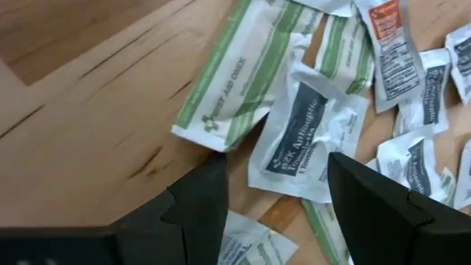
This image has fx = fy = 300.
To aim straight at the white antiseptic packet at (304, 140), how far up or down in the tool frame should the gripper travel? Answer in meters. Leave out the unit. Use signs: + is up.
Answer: 0.006
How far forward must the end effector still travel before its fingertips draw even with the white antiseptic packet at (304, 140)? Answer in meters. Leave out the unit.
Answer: 0.011
